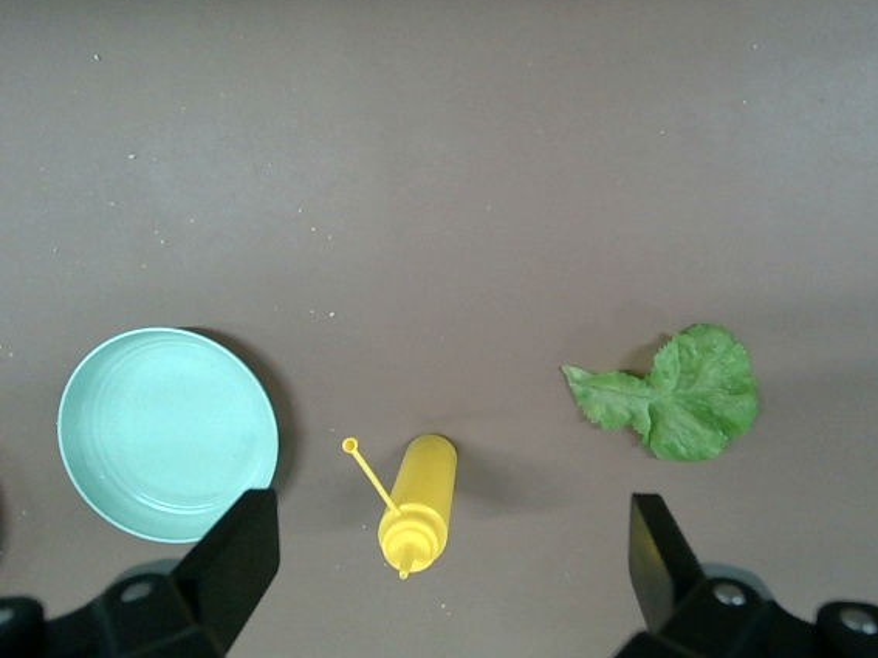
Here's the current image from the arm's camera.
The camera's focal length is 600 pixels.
**From the camera, how far is the yellow squeeze bottle?**
0.399 meters

**What's the sideways correction so the jaws line up with the yellow squeeze bottle?**
0.044 meters left

**How far should the fingers shift up or down, in the wrist frame, to be in line with the yellow squeeze bottle?**
0.123 meters down

